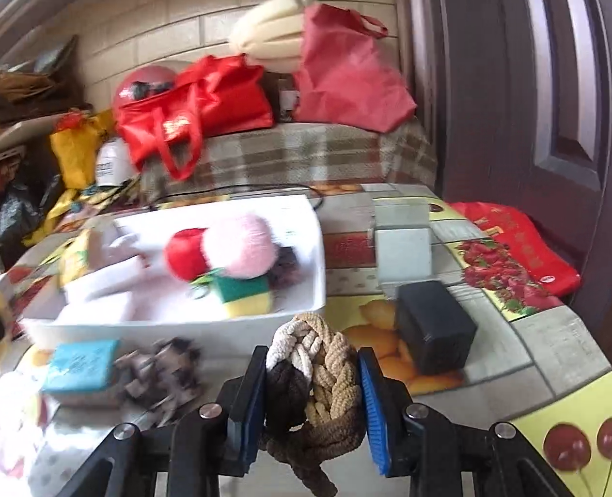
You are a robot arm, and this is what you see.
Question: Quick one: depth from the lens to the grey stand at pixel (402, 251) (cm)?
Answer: 28.5 centimeters

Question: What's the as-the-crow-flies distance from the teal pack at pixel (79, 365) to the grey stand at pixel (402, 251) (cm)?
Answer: 30.1 centimeters

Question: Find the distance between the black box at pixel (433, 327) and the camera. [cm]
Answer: 17.3 centimeters

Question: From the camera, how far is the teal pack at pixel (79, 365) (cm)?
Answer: 16.0 centimeters

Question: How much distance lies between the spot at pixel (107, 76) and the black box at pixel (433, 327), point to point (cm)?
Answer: 130.9 centimeters

